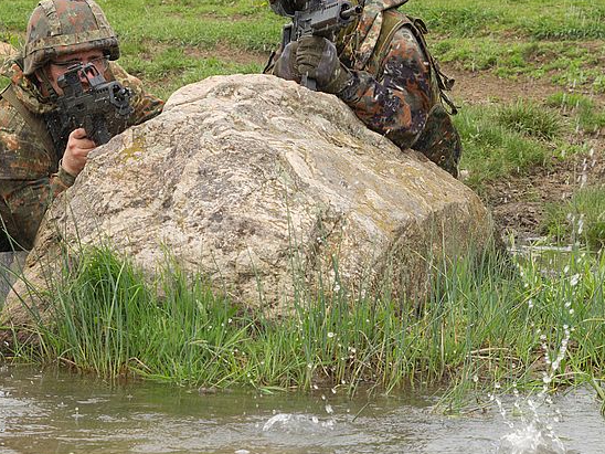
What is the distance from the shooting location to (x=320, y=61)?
21.7ft

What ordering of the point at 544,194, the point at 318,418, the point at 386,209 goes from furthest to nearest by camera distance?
the point at 544,194
the point at 386,209
the point at 318,418

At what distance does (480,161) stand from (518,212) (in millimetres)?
965

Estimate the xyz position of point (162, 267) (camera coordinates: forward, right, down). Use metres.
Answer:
(5.83, -0.62, 0.18)

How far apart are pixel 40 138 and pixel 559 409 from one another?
295 centimetres

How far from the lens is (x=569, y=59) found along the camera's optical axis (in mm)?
14183

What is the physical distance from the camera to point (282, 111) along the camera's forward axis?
6503mm

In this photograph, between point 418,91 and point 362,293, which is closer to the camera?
point 362,293

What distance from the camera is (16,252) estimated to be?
22.4 ft

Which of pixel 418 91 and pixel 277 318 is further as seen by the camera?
pixel 418 91

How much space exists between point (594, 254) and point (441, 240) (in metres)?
3.09

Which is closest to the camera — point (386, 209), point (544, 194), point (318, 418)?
point (318, 418)

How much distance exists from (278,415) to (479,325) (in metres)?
1.23

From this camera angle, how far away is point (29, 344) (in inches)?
238

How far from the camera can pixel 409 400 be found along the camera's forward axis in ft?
17.8

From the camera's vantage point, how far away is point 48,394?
5449 millimetres

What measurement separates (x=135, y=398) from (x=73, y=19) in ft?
6.65

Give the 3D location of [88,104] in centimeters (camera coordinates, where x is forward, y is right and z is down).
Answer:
(639, -103, -59)

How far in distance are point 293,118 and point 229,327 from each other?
1.24 m

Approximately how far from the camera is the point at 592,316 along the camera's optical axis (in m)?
5.88

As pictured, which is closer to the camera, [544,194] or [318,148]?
[318,148]

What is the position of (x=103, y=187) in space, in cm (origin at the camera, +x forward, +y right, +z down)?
(627, -95, -19)

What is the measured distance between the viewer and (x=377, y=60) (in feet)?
22.3
